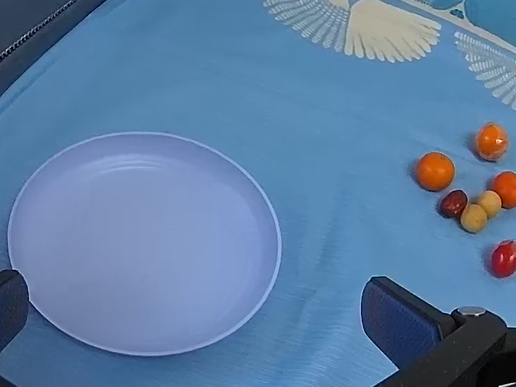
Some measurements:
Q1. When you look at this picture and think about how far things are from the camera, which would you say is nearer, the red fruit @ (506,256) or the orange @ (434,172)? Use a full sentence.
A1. Out of the red fruit @ (506,256) and the orange @ (434,172), closest to the camera is the red fruit.

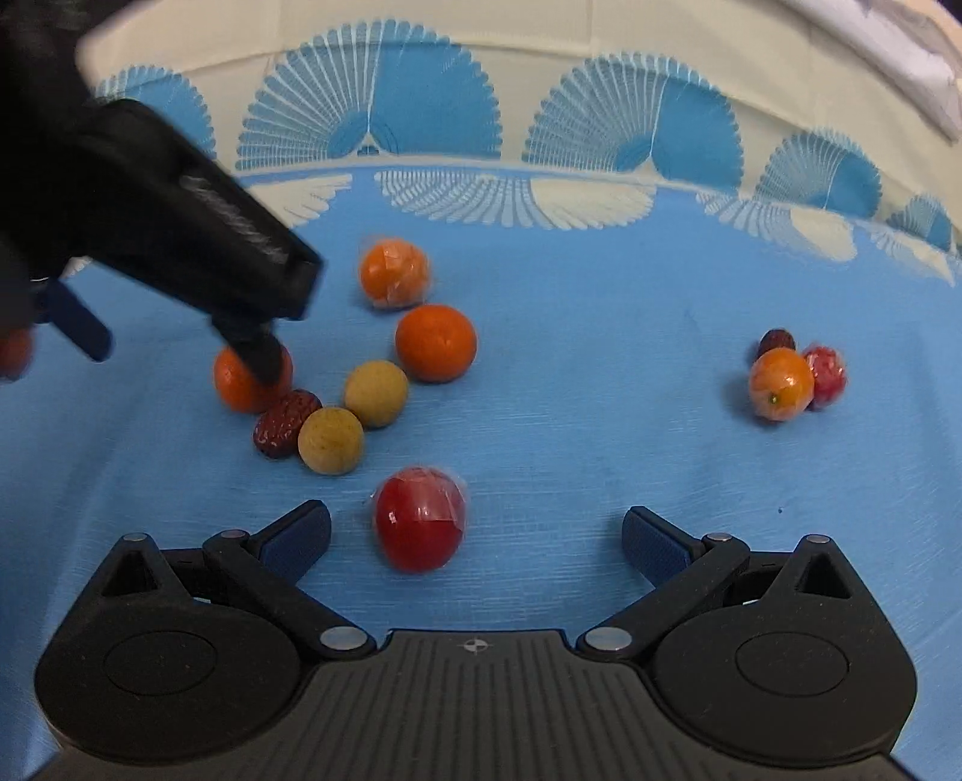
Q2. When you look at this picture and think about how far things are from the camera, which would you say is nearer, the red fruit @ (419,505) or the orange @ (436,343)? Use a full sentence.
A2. Out of the red fruit @ (419,505) and the orange @ (436,343), closest to the camera is the red fruit.

